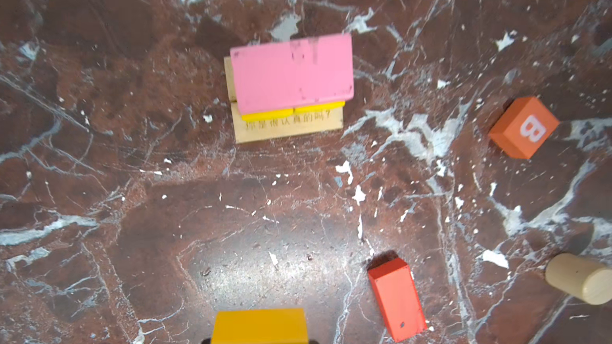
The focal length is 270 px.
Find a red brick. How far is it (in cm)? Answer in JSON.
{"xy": [397, 298], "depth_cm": 21.6}
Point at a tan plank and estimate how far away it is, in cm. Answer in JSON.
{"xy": [285, 127], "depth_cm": 18.4}
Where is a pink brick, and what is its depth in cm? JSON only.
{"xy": [292, 71], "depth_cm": 13.5}
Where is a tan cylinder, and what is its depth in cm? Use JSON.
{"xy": [582, 277], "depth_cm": 20.8}
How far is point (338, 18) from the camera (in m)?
0.184
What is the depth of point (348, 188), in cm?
21.0
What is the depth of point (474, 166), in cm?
21.1
